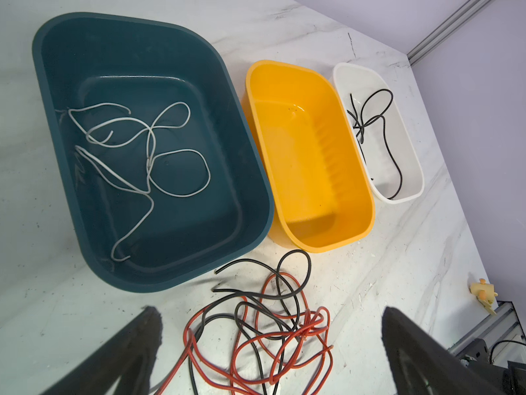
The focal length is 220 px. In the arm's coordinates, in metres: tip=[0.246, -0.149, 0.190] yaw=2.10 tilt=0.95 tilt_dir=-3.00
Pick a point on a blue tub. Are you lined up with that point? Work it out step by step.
Blue tub: at (145, 65)
Spot straight below the gripper: (196, 304)
Error right in the image: about -0.094 m
Error up in the image: about 0.244 m
Image right, in the arm's axes = (cos(yaw), sin(yaw)) = (cos(2.10), sin(2.10)) = (-0.505, 0.863)
Image up, in the arm's axes = (-sin(yaw), cos(yaw)) = (-0.863, -0.505)
Move = error right * image right + error up * image up = -0.094 * (-0.505, 0.863) + 0.244 * (-0.863, -0.505) = (-0.163, -0.204) m
Goal = tip + move = (0.246, -0.149) + (-0.163, -0.204) = (0.083, -0.353) m
Length of the move = sqrt((-0.163)^2 + (-0.204)^2) = 0.261 m
Lined up (within 0.02 m)? 0.261 >= 0.02, so no
